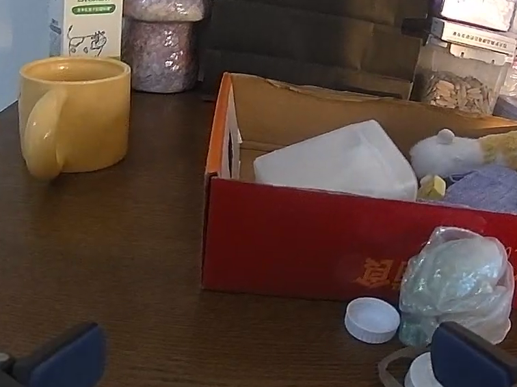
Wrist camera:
1. Would it be accurate to say the white lid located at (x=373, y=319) is farther from the camera than the plush toy?
a. yes
b. no
b
2. Measuring sideways from the white lid, which edge of the frame, right or left, could a ruler reach in the shortest distance?
a. right
b. left
a
3. Pulling the plush toy toward the side edge of the photo it's closest to: right or left?
a. right
b. left
a
4. With only the camera's flash lighting them and equally reflective surfaces, which should I tell someone will look brighter, the plush toy or the white lid?
a. the plush toy
b. the white lid
b
